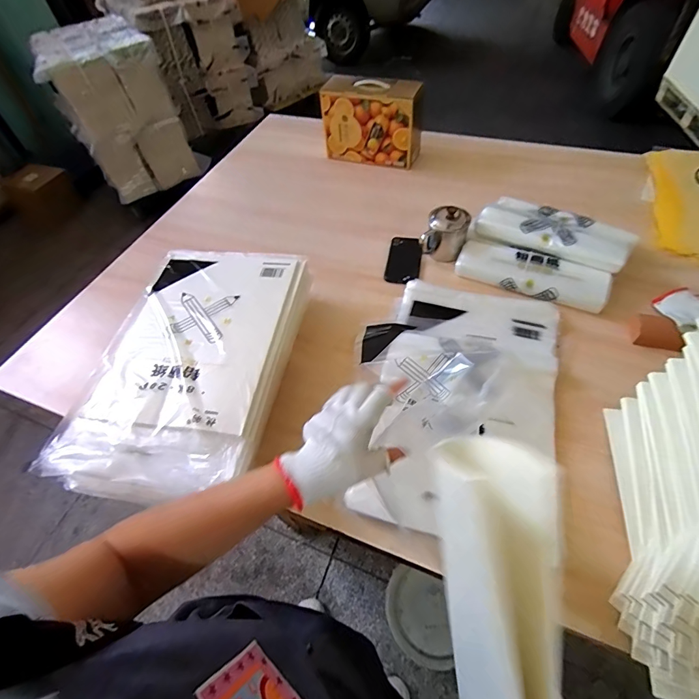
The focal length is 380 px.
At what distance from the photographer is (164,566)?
36.3 cm

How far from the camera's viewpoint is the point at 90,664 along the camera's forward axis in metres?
0.20

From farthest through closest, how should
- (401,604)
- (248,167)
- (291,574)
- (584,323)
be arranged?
1. (291,574)
2. (248,167)
3. (401,604)
4. (584,323)

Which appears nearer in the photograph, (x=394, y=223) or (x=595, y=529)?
(x=595, y=529)

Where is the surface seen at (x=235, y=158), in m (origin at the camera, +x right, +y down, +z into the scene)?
(-0.331, -0.553, 1.102)

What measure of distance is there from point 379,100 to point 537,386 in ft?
2.63

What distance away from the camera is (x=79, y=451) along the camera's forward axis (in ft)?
1.69

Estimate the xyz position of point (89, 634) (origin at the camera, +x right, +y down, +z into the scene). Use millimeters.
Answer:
(-155, 169, 227)

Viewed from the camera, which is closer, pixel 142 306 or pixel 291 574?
pixel 142 306

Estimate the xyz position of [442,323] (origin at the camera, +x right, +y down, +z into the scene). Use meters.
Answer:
(0.181, -0.050, 0.745)

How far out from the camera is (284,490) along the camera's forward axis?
0.37 meters

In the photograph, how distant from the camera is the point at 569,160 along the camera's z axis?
100.4 cm

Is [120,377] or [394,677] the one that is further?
[394,677]

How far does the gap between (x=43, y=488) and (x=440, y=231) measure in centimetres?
168.3

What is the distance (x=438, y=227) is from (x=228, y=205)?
560 millimetres

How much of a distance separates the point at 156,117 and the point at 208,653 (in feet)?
7.34

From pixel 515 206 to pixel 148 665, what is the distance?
0.95m

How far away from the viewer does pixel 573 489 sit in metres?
0.59

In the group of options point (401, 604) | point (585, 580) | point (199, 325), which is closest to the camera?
point (585, 580)

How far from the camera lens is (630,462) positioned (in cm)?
56.3

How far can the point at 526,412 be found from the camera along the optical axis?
0.64 m

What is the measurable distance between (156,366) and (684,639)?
0.73 metres

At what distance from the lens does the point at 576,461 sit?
2.001ft
